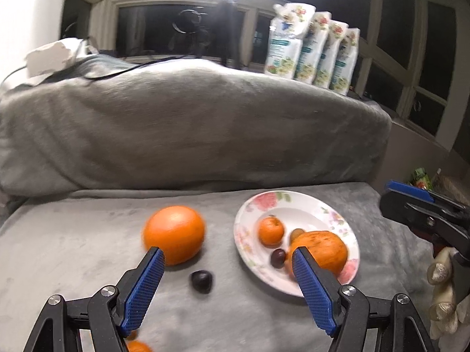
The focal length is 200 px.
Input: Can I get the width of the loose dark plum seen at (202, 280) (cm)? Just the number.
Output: 2.4
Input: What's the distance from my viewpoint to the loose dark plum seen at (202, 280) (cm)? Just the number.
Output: 20.0
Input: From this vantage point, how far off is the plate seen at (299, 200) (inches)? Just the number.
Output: 12.5
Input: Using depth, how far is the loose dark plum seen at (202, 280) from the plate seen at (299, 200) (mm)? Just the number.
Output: 203
